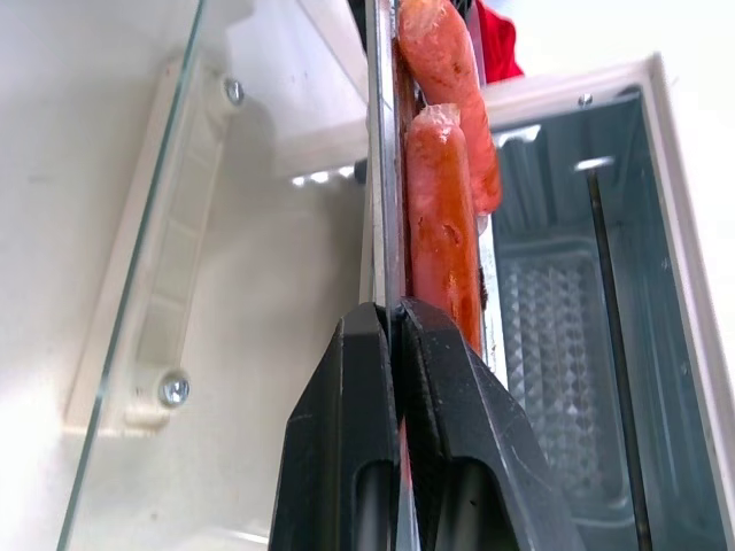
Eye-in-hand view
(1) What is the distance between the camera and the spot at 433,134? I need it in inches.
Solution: 4.5 inches
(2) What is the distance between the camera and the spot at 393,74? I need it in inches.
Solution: 4.7 inches
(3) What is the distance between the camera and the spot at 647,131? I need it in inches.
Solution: 9.4 inches
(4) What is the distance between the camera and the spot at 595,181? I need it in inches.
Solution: 13.3 inches
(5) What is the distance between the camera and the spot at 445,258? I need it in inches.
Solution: 4.2 inches
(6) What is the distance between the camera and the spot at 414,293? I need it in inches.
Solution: 4.2 inches
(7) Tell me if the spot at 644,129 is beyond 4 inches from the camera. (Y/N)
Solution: Y
